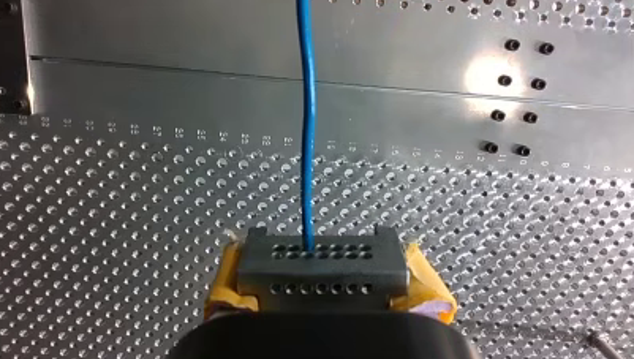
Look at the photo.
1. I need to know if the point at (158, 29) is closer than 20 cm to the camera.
Nope.
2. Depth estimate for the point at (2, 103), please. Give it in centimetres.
42
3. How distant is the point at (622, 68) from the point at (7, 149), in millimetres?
558
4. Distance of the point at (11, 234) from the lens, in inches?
18
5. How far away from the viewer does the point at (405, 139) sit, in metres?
0.44
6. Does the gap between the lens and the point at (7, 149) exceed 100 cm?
Nope.
